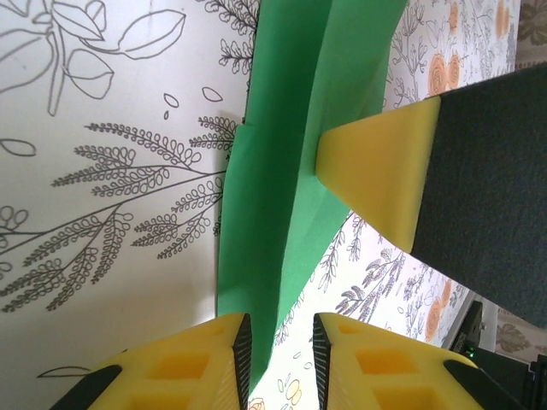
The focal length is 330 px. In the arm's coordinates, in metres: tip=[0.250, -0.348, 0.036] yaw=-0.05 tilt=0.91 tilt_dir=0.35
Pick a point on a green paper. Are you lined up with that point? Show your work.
Green paper: pixel (316, 38)
Spot straight below the gripper: (236, 308)
Offset right in the picture ~ 0.027 m
Offset up in the picture ~ 0.085 m
Picture right, in the arm's axes = (cos(yaw), sin(yaw)) = (cos(-0.05), sin(-0.05)) = (0.999, -0.050)
Picture up, in the arm's axes = (-sin(yaw), cos(yaw)) = (0.050, 0.999)
Move = offset right * picture right + offset up * picture up = 0.027 * (0.999, -0.050) + 0.085 * (0.050, 0.999) = (0.031, 0.084) m
Goal = tip + move = (0.250, -0.348) + (0.031, 0.084) = (0.281, -0.264) m
Distance to move = sqrt(0.031**2 + 0.084**2) = 0.090 m
Lined up (within 0.02 m)? 0.090 >= 0.02, so no
